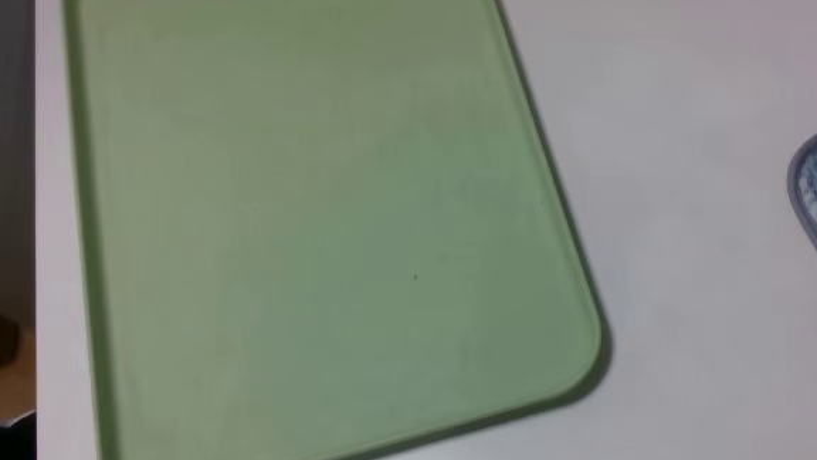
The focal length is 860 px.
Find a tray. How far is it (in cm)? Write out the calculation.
Pixel: (326, 219)
Edge pixels: (80, 242), (562, 200)
Apparent size = sqrt((562 - 80)**2 + (242 - 200)**2) = 484 px
Real size ~ 27.9 cm
Distance = focal length * real size / apparent size = 860 * 27.9 / 484 = 49.6 cm
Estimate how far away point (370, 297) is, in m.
0.465
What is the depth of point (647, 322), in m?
0.433
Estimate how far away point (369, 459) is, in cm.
43.5
